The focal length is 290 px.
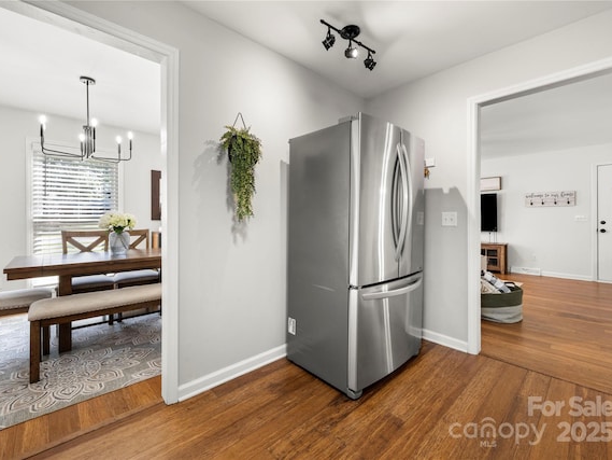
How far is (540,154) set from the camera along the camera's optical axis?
20.3 feet

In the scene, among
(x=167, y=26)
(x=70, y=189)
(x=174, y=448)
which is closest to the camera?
(x=174, y=448)

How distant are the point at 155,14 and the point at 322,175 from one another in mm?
1398

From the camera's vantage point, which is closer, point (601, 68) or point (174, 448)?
point (174, 448)

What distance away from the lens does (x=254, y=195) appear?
221 cm

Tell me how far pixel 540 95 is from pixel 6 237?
263 inches

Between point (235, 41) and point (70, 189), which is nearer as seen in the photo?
point (235, 41)

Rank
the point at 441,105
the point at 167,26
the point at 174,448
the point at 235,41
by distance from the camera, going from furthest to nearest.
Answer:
the point at 441,105, the point at 235,41, the point at 167,26, the point at 174,448

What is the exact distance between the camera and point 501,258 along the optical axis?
6.48 m

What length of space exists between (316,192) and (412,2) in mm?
1332

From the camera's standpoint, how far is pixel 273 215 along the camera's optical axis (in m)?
2.36

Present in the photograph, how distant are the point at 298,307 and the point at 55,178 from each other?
13.0 ft

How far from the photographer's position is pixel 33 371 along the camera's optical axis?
6.27ft

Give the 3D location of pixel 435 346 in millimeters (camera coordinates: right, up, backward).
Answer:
(1164, -1056, -2683)

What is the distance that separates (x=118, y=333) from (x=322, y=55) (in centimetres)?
323

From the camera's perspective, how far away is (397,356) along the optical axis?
215 centimetres

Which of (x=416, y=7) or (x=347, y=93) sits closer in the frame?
(x=416, y=7)

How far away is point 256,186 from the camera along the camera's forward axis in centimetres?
223

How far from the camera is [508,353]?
2.52 m

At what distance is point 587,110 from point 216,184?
4.84 m

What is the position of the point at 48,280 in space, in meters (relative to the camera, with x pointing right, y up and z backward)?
(-3.64, -0.71, -3.94)

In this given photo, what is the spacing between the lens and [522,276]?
615 centimetres

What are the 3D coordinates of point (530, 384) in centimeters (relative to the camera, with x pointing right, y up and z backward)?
(155, -107, -208)
